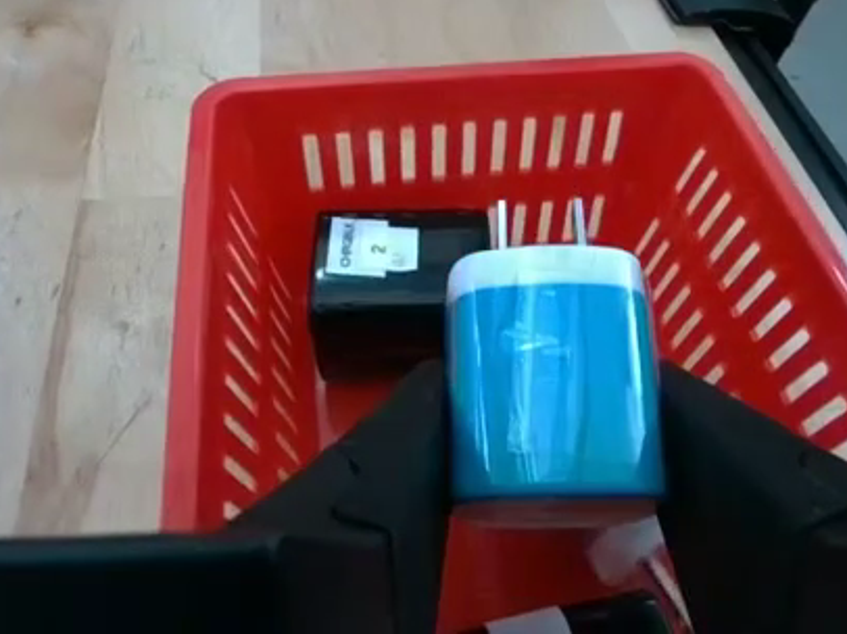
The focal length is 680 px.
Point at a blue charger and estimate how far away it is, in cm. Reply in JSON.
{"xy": [551, 380], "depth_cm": 8.7}
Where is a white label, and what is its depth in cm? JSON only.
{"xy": [380, 270], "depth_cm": 14.0}
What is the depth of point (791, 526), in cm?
6.1
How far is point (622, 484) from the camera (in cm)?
8.3
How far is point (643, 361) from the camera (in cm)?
9.0
